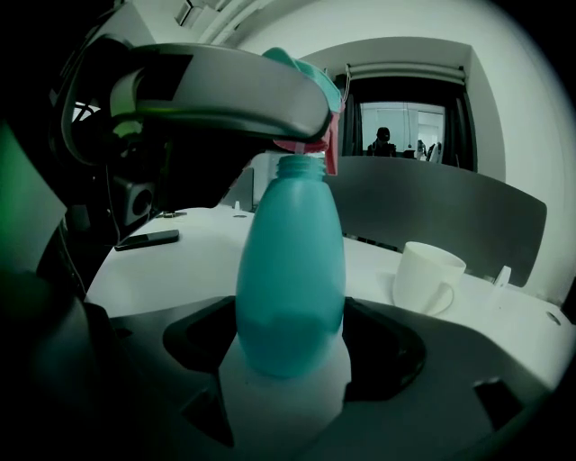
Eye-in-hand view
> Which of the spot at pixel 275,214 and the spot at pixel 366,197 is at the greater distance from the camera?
The spot at pixel 366,197
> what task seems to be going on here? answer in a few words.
handling a bottle's spray top
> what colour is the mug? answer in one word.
white
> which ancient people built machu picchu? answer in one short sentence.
machu picchu was built by the inca.
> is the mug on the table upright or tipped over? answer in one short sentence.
the mug is standing upright.
